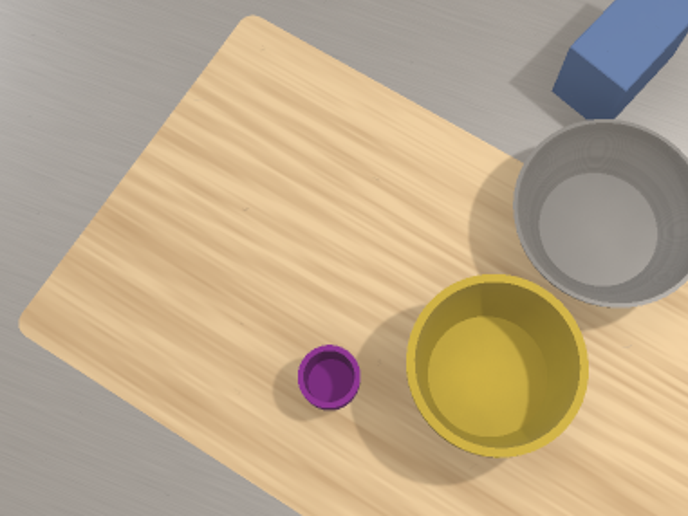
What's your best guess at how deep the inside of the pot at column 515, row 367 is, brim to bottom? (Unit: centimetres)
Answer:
4.9
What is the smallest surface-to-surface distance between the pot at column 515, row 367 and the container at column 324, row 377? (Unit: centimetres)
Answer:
2.9
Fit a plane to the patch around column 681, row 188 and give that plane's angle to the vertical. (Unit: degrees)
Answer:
25
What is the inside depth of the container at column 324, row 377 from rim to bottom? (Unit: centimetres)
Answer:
2.4
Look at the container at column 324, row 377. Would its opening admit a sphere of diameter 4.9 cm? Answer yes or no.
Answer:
no
